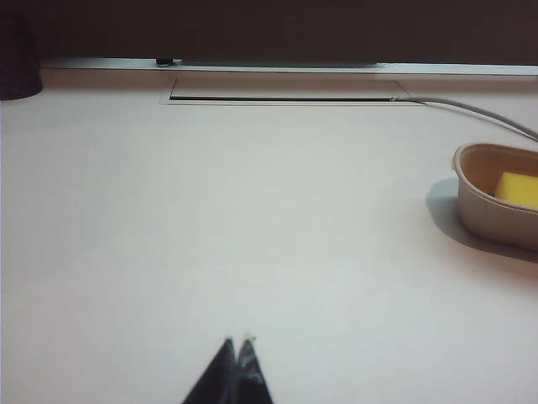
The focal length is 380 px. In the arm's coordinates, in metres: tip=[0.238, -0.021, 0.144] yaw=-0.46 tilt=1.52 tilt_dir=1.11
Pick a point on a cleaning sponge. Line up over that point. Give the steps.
Cleaning sponge: pixel (516, 188)
Where the gripper would land: below the picture
Offset right in the picture ≈ 0.218 m
Offset up in the picture ≈ 0.227 m
Picture right, in the arm's axes = (cos(yaw), sin(yaw)) = (cos(-0.46), sin(-0.46)) = (0.896, -0.444)
Picture up, in the arm's axes = (-sin(yaw), cos(yaw)) = (0.444, 0.896)
Move = offset right · picture right + offset up · picture up = 0.218 · (0.896, -0.444) + 0.227 · (0.444, 0.896) = (0.296, 0.107) m
Goal = tip + move = (0.238, -0.021) + (0.296, 0.107) = (0.534, 0.086) m
Length of the move = √(0.296² + 0.107²) = 0.315 m
Lined up before moving (within 0.02 m)? 0.315 ≥ 0.02, so no
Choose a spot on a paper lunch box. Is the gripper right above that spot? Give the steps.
Paper lunch box: pixel (497, 215)
Where the gripper would land: below the picture
Offset right in the picture ≈ 0.185 m
Offset up in the picture ≈ 0.191 m
Picture right, in the arm's axes = (cos(yaw), sin(yaw)) = (cos(-0.46), sin(-0.46)) = (0.896, -0.444)
Picture up, in the arm's axes = (-sin(yaw), cos(yaw)) = (0.444, 0.896)
Move = offset right · picture right + offset up · picture up = 0.185 · (0.896, -0.444) + 0.191 · (0.444, 0.896) = (0.251, 0.089) m
Goal = tip + move = (0.238, -0.021) + (0.251, 0.089) = (0.489, 0.068) m
Length of the move = √(0.251² + 0.089²) = 0.266 m
Lined up (within 0.02 m)? 0.266 ≥ 0.02, so no
